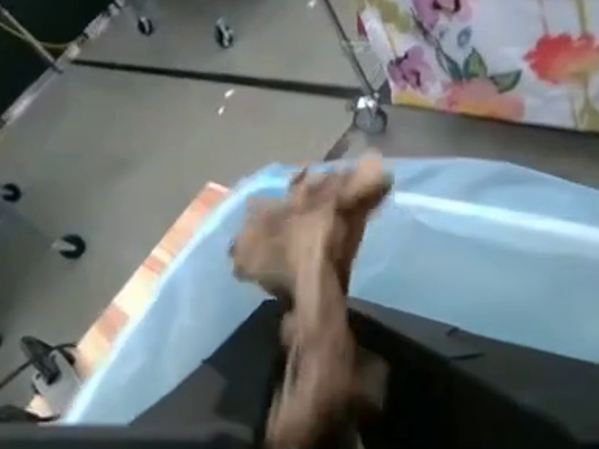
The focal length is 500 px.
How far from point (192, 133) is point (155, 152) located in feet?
0.790

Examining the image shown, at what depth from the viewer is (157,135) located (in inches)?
106.96

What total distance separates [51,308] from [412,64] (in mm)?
1829

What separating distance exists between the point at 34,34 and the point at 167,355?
15.044 ft

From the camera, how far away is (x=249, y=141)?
2264 millimetres

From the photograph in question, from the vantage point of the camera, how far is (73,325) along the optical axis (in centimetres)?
205.6

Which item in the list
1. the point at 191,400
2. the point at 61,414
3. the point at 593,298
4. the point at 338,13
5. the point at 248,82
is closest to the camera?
the point at 191,400

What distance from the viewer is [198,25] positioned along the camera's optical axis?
3325mm

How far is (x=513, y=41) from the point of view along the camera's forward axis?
1.200 metres

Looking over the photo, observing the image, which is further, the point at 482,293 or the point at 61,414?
the point at 61,414

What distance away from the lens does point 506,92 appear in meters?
1.336

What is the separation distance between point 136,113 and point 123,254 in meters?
1.155

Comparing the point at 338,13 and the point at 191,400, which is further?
the point at 338,13

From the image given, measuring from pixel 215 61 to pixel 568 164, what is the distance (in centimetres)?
210.4

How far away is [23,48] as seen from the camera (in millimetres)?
3911

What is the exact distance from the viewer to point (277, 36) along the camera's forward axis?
272.4 centimetres

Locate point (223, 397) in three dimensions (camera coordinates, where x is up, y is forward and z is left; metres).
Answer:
(-0.022, 0.064, 0.010)

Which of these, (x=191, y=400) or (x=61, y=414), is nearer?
(x=191, y=400)

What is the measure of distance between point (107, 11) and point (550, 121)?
4.163 m

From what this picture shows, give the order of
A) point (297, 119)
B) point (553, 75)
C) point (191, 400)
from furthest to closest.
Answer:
1. point (297, 119)
2. point (553, 75)
3. point (191, 400)

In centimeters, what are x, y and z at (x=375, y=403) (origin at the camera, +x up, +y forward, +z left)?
(-2.8, 7.9, -1.2)

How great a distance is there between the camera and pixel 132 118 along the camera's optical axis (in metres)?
2.986

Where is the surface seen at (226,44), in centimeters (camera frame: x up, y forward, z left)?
(107.5, 297.5, 43.9)
